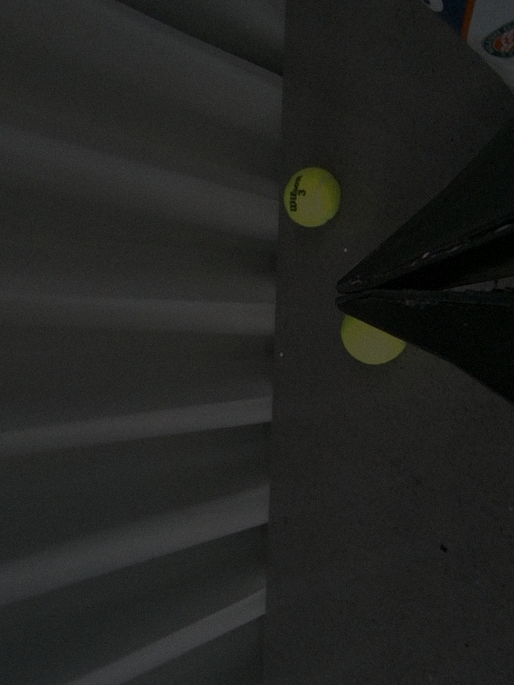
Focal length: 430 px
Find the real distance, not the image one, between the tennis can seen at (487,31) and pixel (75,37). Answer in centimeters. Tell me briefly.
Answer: 43.7 cm or so.
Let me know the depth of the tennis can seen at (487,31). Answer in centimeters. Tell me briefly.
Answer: Maybe 24.8 cm.
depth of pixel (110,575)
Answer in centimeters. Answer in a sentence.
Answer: Its depth is about 52.3 cm.
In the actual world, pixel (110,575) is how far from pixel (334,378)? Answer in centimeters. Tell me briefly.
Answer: 36.9 cm
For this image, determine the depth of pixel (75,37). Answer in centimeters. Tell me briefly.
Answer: Roughly 47.2 cm.
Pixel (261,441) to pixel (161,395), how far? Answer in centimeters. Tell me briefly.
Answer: Straight line: 20.0 cm.
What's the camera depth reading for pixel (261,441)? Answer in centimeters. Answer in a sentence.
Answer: The depth is 66.8 cm.
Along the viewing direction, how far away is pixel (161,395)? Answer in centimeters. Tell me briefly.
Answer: Roughly 54.0 cm from the viewpoint.
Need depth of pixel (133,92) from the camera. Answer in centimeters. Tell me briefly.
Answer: Somewhere near 52.0 cm.
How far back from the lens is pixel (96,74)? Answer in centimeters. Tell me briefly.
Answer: Close to 49.3 cm.
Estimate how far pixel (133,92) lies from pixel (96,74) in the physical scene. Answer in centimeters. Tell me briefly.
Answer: Approximately 4.4 cm.
